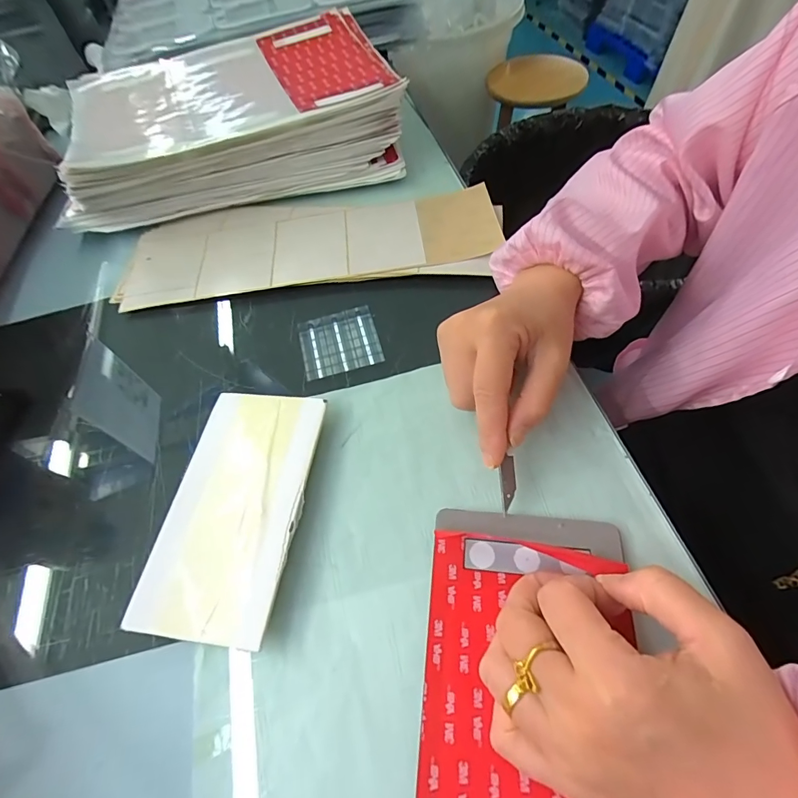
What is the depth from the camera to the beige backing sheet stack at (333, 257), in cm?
37.7
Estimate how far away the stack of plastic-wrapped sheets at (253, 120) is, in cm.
44.6
